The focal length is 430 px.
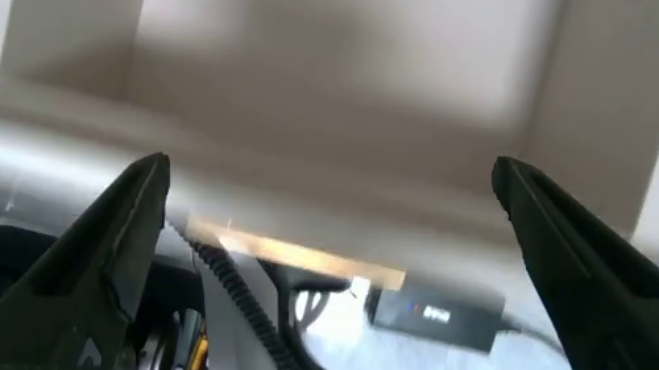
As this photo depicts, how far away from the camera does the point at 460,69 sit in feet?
1.175

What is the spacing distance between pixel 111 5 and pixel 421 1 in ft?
0.788

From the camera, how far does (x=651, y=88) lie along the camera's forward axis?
22.8cm

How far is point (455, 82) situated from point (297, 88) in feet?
0.425

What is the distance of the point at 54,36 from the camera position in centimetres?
24.3

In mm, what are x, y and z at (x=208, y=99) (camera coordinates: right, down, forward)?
(-100, -71, 348)

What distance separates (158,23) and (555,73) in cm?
31.1

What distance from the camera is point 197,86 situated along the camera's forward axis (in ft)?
1.136

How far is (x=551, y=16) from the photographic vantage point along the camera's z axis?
0.344 metres

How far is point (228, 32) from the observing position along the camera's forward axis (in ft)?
1.139

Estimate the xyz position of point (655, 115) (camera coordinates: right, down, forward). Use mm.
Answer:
(160, -35, 221)

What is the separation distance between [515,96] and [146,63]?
300 millimetres

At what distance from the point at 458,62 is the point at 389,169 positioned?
10.4cm

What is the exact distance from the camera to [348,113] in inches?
13.96

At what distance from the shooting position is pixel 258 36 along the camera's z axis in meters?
0.349

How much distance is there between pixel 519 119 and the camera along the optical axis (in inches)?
13.83

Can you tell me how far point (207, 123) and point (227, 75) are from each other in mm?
42

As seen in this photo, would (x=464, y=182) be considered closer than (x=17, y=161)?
No

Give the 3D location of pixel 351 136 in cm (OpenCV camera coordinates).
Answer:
(1.7, -4.0, 35.5)

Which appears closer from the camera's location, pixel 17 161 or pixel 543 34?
pixel 17 161

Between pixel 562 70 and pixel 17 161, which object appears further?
pixel 562 70
